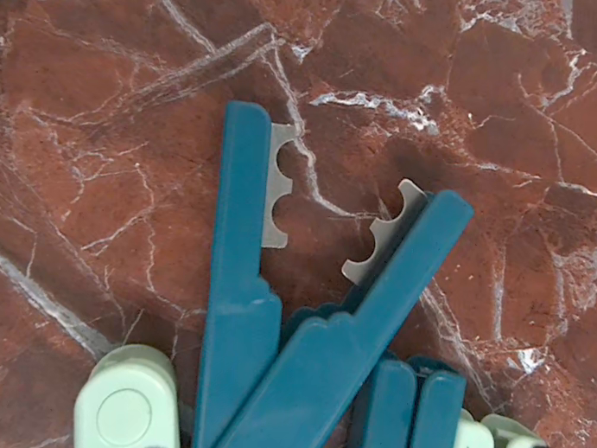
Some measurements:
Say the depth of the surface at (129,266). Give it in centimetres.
22.2 centimetres
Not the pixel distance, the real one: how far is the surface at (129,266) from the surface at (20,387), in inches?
2.0 inches
